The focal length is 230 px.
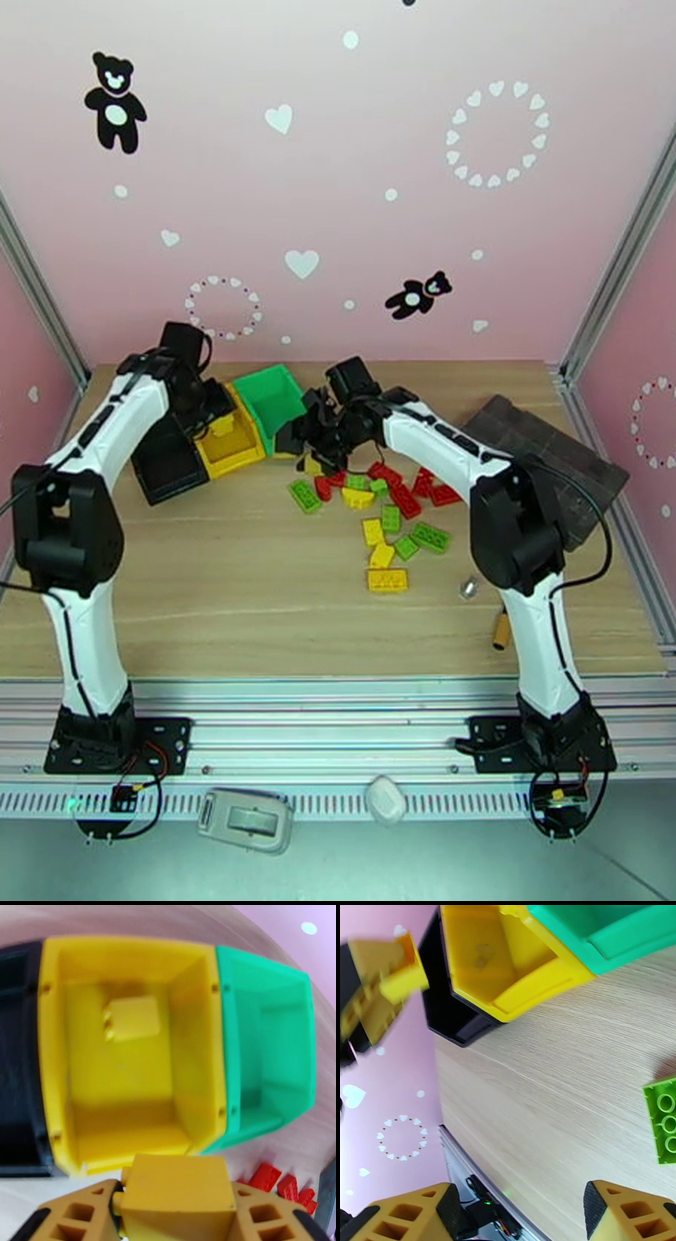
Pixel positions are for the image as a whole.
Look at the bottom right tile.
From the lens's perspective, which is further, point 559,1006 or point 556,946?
point 559,1006

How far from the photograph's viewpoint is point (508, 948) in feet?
0.819

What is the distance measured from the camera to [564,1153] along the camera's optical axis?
0.843 ft

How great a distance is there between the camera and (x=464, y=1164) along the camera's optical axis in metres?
0.583

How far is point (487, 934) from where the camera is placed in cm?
23.6

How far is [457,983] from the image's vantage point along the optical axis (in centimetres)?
21.4

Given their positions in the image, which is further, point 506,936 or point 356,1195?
point 356,1195

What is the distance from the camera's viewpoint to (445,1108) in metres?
0.594

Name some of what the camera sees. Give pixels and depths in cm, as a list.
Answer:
- light green brick [670, 1121]: 13.1 cm

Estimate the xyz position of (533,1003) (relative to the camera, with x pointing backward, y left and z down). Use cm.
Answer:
(-20.3, -2.3, -6.3)

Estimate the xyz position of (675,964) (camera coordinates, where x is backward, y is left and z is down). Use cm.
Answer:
(-11.6, -11.7, -7.8)

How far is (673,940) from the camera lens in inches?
3.53

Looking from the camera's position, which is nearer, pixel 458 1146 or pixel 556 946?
pixel 556 946

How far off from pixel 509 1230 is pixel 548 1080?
39.9 centimetres

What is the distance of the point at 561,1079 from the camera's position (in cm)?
23.9

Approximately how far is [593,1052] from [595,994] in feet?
0.171

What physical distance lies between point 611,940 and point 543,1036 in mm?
141

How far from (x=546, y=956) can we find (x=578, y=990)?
0.052 meters
